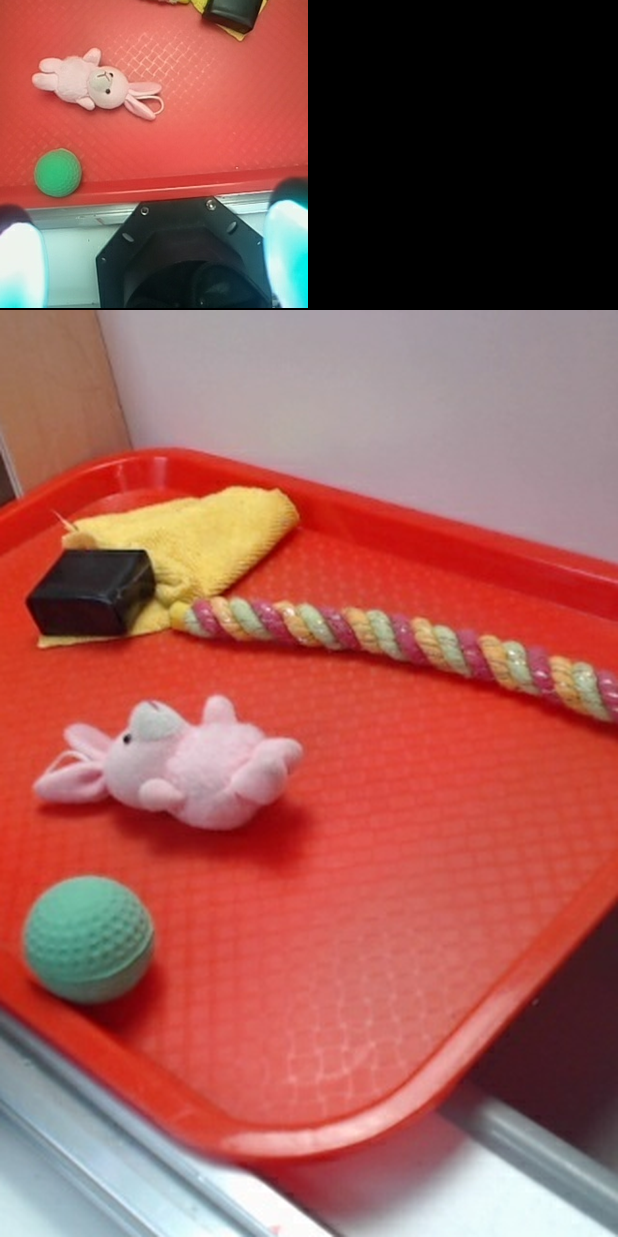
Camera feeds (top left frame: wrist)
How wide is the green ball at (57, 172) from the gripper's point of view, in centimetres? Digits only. 4.0
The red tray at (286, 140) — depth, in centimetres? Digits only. 29.3
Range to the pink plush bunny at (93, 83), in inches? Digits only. 10.4
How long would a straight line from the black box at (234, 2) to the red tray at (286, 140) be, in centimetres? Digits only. 13.7
